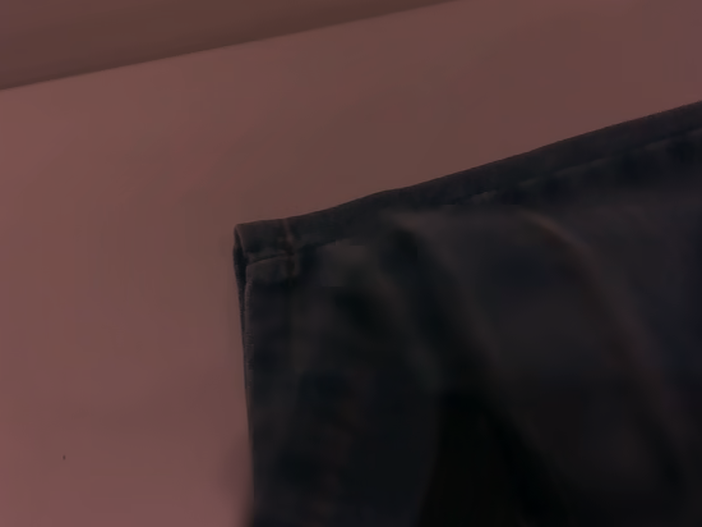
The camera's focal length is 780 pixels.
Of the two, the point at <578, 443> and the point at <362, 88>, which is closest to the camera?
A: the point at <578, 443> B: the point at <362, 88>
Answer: A: the point at <578, 443>
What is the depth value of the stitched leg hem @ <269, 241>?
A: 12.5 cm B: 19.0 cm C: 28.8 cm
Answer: C: 28.8 cm
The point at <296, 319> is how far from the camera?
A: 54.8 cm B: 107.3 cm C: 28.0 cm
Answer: C: 28.0 cm
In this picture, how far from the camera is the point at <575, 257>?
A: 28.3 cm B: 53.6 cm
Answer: A: 28.3 cm
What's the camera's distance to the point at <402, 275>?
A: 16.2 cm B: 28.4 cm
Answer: B: 28.4 cm
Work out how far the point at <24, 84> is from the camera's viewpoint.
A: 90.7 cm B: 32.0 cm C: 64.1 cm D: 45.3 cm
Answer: B: 32.0 cm
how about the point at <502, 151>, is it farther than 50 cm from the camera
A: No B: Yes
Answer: A: No
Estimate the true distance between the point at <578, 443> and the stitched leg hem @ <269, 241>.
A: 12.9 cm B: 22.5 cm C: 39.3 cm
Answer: A: 12.9 cm
